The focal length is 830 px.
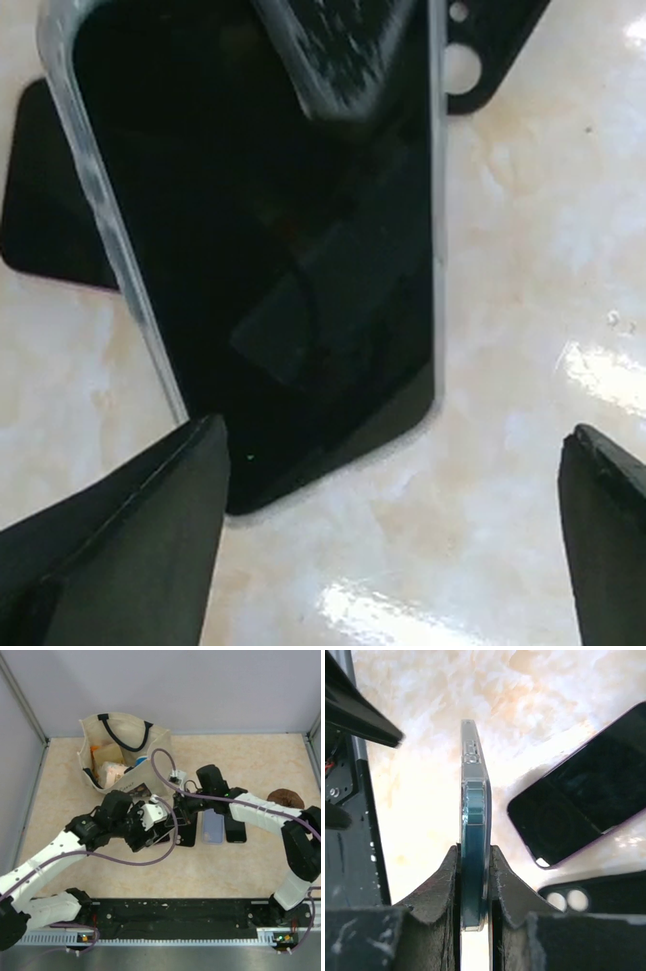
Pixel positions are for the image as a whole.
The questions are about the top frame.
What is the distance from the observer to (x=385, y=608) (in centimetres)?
29.5

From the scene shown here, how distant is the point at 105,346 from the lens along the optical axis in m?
0.310

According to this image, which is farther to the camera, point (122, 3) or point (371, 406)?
point (371, 406)

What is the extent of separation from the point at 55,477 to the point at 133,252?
0.595 feet

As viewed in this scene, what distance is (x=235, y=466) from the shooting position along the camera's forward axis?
0.711ft

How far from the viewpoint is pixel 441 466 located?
0.945 ft

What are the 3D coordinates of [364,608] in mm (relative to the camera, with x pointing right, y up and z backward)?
(15, -103, -297)

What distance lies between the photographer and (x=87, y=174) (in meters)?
0.150

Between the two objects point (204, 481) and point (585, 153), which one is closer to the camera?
point (204, 481)

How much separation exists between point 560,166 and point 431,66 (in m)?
0.127

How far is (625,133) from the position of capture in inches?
10.60

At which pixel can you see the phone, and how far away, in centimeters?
(297, 262), 18.2 centimeters

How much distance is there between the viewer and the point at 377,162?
0.173 m

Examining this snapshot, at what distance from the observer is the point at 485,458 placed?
0.935ft

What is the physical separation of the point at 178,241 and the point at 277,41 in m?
0.044

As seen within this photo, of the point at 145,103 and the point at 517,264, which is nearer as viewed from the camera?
the point at 145,103

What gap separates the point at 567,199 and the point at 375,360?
10.3 centimetres

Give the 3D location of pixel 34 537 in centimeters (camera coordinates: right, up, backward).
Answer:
(-3.2, -2.4, -9.4)
